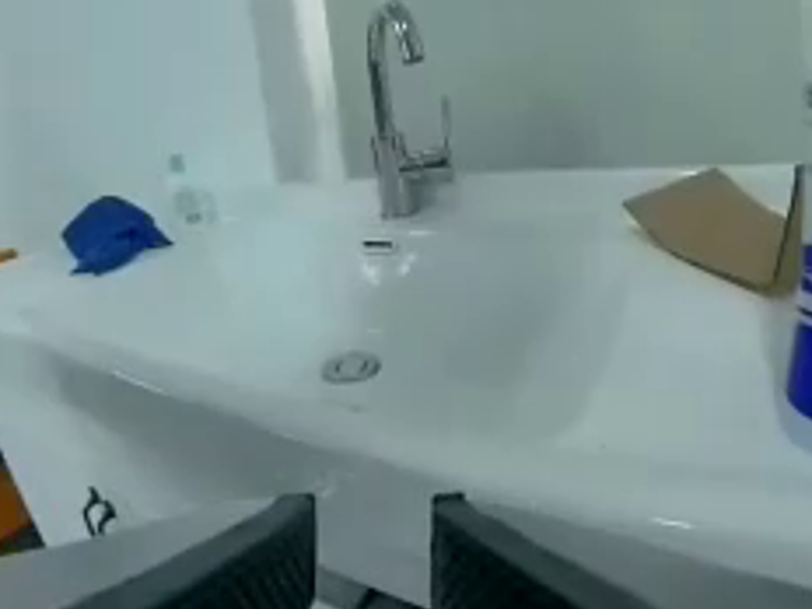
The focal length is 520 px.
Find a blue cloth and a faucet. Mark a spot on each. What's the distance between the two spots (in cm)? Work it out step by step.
Blue cloth: at (106, 236), depth ≈ 71.5 cm
Faucet: at (404, 166), depth ≈ 65.7 cm
Gap across the image ≈ 43.3 cm
Depth gap = 71.5 - 65.7 = 5.8 cm
Straight-line distance = sqrt(gap across the image^2 + depth gap^2) = sqrt(43.3^2 + 5.8^2) = 43.7 cm
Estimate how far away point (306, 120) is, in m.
0.931
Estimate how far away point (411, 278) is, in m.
0.561
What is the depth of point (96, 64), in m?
1.079
